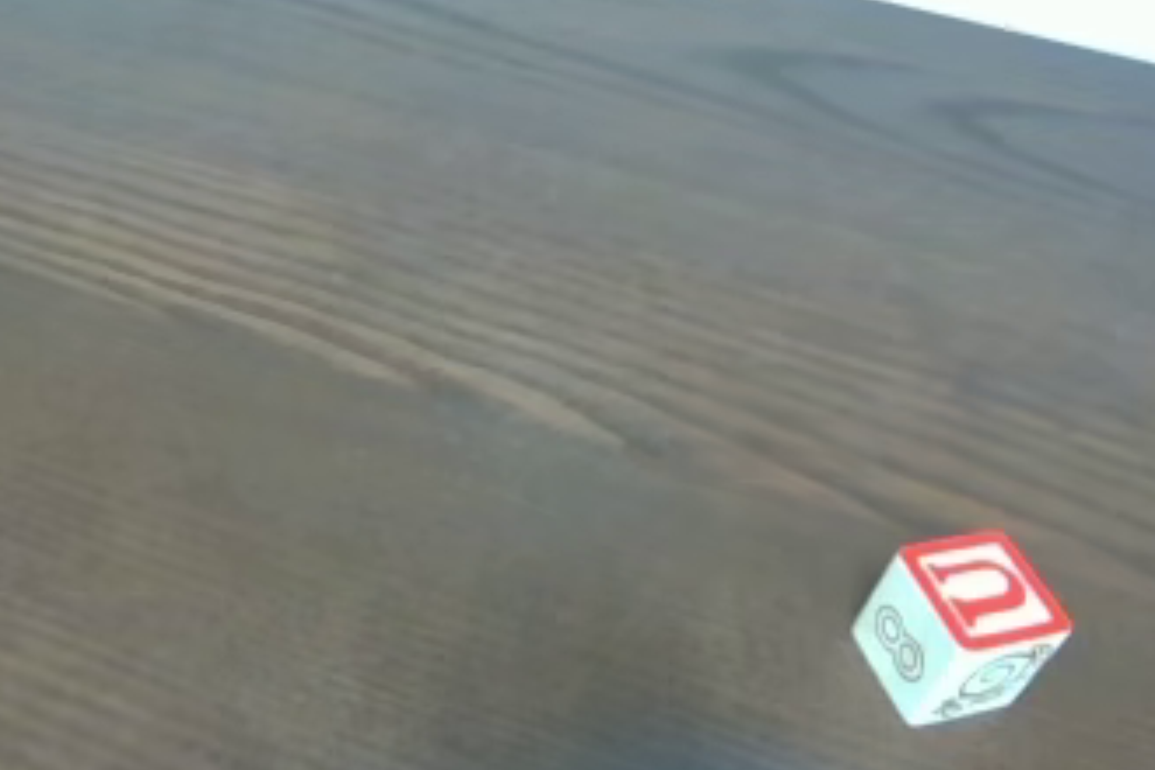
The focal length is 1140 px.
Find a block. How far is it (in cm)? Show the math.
Location: (960, 621)
Edge pixels: (879, 677), (1034, 574)
Span in the image = sqrt((1034 - 879)^2 + (677 - 574)^2) = 186 px
True span: about 4.1 cm
Distance from the camera = focal length * true span / span in the image = 1140 * 4.1 / 186 = 25.1 cm
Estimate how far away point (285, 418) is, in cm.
30.9
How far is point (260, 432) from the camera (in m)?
0.305
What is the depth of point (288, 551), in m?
0.280
